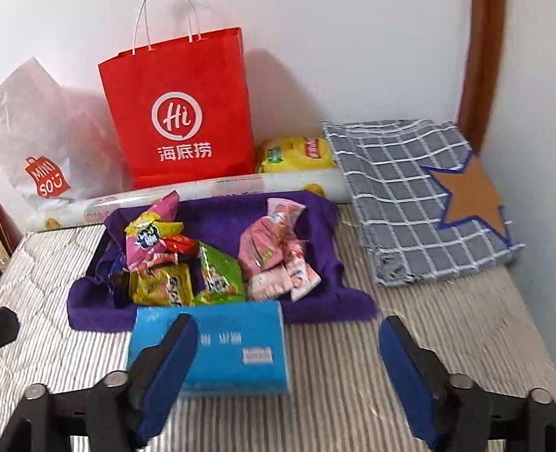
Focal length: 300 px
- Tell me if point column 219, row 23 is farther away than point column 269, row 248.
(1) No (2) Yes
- 2
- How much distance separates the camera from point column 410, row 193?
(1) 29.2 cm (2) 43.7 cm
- 2
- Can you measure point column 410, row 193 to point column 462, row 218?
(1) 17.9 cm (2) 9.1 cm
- 2
